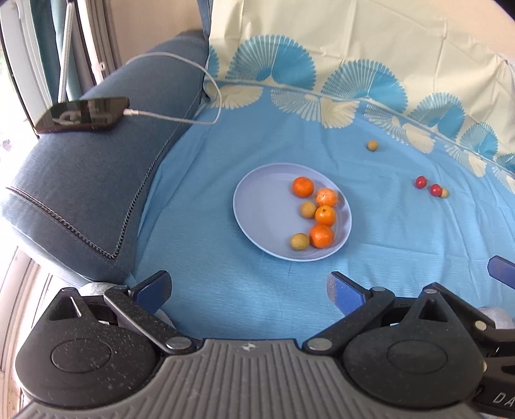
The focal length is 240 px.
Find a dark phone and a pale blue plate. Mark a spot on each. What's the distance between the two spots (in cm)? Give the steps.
Dark phone: at (90, 114), depth ≈ 27.3 cm
Pale blue plate: at (265, 205), depth ≈ 40.0 cm
Offset across the image ≈ 29.4 cm
Depth offset = 40.0 − 27.3 = 12.7 cm
Total distance = √(offset across the image² + depth offset²) = √(29.4² + 12.7²) = 32.0 cm
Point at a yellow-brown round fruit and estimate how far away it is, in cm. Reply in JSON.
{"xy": [299, 242], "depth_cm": 35.0}
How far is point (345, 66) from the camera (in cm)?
56.1
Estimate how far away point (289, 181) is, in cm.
43.5
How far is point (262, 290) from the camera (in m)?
0.322
